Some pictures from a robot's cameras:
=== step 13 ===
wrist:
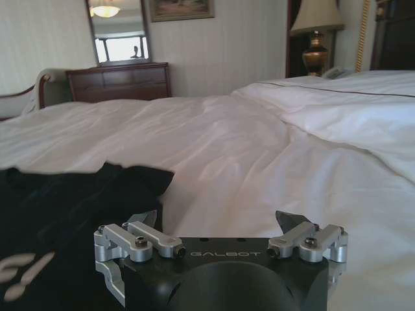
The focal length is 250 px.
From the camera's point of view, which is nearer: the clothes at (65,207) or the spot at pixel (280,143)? the clothes at (65,207)
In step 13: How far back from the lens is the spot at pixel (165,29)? approximately 3.2 metres
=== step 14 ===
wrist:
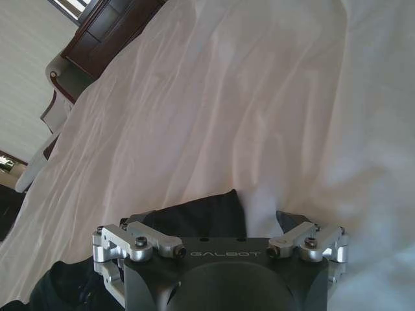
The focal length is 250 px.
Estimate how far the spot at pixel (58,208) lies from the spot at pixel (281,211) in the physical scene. approximately 0.6 metres
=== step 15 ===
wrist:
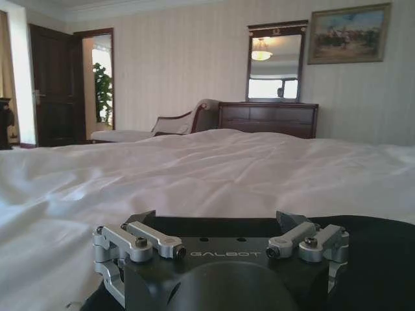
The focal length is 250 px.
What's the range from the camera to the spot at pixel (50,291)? approximately 0.2 metres
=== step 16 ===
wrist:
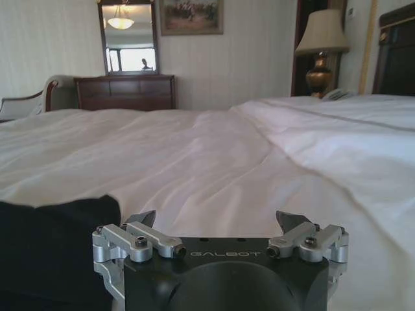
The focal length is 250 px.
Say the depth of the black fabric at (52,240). approximately 0.3 metres
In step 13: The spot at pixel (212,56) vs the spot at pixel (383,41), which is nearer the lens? the spot at pixel (383,41)
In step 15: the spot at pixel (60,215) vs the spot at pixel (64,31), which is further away the spot at pixel (64,31)
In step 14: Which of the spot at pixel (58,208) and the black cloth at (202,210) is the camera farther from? the spot at pixel (58,208)
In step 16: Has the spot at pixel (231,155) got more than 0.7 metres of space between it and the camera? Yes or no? no
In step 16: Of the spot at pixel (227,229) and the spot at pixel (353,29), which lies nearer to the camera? the spot at pixel (227,229)
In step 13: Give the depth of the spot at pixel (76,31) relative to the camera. approximately 3.1 metres
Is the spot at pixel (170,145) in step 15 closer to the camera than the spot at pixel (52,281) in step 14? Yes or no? no
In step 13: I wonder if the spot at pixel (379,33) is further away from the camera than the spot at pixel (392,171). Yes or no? yes
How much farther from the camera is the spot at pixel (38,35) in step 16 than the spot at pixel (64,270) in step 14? 2.8 metres
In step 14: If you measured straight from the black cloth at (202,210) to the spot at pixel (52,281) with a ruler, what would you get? approximately 0.3 metres
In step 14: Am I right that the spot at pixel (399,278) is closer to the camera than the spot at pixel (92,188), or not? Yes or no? yes
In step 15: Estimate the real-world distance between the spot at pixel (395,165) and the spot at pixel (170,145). approximately 0.6 metres
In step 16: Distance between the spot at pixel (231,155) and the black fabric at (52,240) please approximately 0.4 metres
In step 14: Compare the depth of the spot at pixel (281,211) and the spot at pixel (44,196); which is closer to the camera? the spot at pixel (281,211)
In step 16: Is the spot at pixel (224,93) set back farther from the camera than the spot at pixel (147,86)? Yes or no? yes
